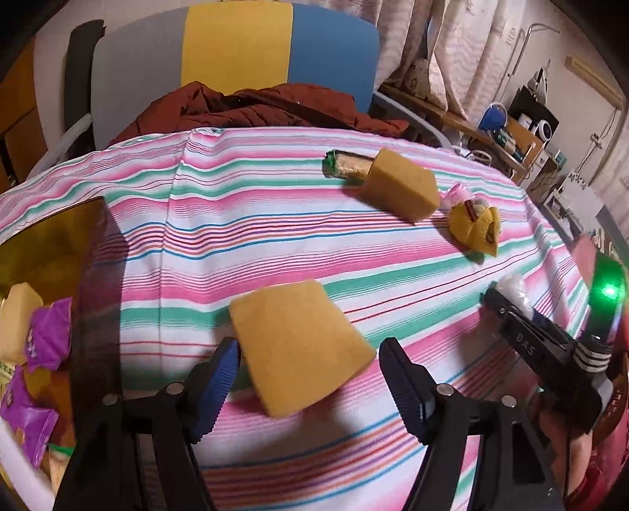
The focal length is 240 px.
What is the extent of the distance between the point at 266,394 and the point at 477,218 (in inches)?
10.21

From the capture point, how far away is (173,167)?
22.3 centimetres

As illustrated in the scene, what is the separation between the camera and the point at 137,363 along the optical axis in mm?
114

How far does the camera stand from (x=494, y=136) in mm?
1121

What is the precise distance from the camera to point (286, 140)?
304 mm

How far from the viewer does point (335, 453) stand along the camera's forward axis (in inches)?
4.21

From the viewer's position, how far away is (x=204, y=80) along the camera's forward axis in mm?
551

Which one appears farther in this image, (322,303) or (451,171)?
(451,171)

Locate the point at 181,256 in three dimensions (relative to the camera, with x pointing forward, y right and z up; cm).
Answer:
(16.5, -9.7, 1.4)

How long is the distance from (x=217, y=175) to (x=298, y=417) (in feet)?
0.781

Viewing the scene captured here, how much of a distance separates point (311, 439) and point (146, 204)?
0.758ft

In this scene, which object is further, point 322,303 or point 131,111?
point 131,111

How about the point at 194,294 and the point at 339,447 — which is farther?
the point at 194,294

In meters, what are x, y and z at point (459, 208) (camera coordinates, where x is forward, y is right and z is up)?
(0.227, 0.169, 0.074)

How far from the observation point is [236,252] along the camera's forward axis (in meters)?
0.176

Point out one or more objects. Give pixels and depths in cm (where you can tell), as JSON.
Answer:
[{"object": "striped tablecloth", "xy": [197, 220], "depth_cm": 18.8}, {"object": "chair", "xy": [236, 51]}, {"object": "dark red jacket", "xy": [256, 106], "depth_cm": 39.0}, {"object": "gold tray", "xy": [47, 244]}, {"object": "yellow sponge", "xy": [299, 338], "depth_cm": 11.1}, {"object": "green-wrapped bar", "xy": [346, 165], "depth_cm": 26.0}]

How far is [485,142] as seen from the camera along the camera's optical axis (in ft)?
2.738

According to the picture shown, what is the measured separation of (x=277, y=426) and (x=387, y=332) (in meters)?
0.095
